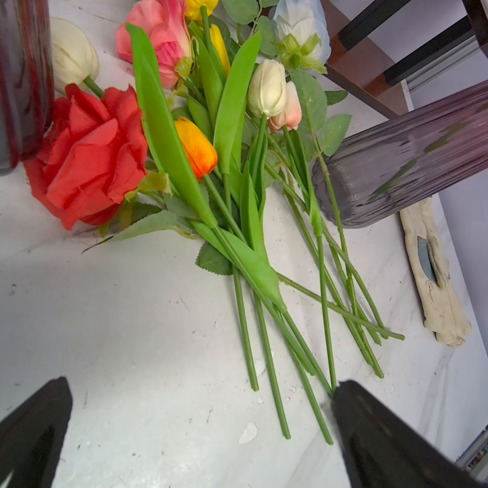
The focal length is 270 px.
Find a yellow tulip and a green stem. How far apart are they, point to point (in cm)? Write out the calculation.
Yellow tulip: pixel (199, 149), depth ≈ 19.3 cm
Green stem: pixel (259, 309), depth ≈ 23.2 cm
Gap in the image plane ≈ 12.4 cm
Depth gap = 23.2 - 19.3 = 3.9 cm
Distance = √(gap in the image plane² + depth gap²) = √(12.4² + 3.9²) = 13.0 cm
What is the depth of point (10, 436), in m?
0.065
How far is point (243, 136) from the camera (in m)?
0.248
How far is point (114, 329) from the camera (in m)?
0.171
